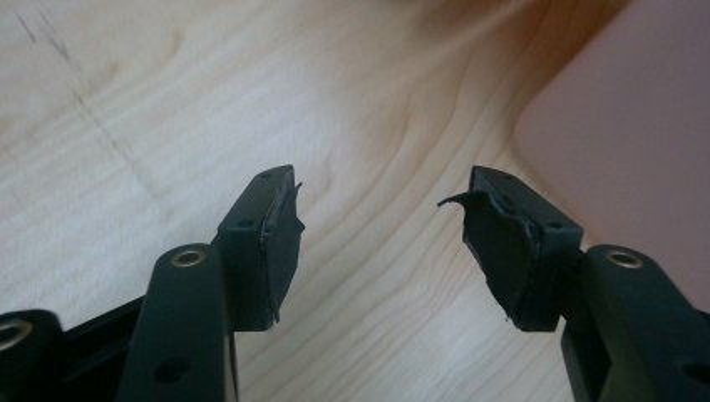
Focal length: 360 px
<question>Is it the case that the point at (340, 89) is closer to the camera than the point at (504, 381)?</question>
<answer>Nope.</answer>
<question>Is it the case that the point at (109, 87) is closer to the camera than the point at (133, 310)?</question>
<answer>Nope.</answer>
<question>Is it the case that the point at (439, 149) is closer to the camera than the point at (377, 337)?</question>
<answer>Nope.</answer>
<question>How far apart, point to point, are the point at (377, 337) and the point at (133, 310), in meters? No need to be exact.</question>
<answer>0.10 m.</answer>
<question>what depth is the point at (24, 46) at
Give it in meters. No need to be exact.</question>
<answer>0.16 m.</answer>
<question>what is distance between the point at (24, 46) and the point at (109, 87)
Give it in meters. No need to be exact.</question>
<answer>0.04 m.</answer>
